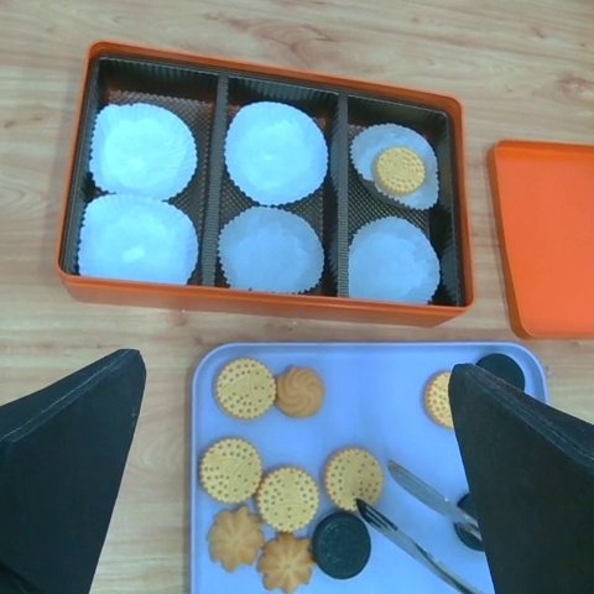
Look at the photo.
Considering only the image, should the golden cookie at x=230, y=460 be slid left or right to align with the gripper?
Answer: Right
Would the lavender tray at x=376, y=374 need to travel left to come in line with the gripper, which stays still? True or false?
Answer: True
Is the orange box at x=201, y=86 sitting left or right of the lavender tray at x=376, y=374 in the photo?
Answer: Left
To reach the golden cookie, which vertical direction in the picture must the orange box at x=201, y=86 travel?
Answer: Down
